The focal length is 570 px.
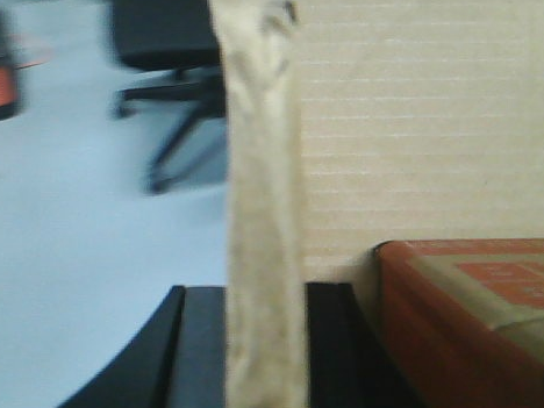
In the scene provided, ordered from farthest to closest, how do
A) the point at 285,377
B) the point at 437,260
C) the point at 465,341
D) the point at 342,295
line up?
1. the point at 437,260
2. the point at 465,341
3. the point at 342,295
4. the point at 285,377

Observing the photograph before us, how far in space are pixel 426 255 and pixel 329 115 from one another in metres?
0.071

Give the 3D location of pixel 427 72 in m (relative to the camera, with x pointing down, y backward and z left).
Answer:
(-0.058, -0.253, -0.069)

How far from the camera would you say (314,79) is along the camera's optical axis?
24.7 centimetres

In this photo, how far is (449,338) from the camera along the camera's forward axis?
0.627ft

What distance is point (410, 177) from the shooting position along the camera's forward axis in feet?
0.841

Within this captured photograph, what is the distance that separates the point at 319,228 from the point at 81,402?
0.186m

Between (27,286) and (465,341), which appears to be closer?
(465,341)

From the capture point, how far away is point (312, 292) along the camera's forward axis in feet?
0.336

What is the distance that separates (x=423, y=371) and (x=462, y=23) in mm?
148

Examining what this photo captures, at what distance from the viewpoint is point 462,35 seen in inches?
9.98

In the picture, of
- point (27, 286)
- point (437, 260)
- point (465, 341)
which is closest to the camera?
point (465, 341)

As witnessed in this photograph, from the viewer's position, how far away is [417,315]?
0.695 ft

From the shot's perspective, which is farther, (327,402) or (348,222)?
(348,222)

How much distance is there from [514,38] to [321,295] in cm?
20.5

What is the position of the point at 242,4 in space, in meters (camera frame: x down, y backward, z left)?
(-0.027, -0.076, 0.004)

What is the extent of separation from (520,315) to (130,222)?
55.18 inches

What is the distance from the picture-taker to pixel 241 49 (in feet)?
0.250

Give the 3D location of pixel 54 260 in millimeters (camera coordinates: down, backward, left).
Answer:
(139, -1405, 534)

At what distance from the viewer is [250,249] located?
0.254 feet

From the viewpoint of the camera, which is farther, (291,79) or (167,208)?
(167,208)

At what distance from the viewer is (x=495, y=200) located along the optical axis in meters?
0.263
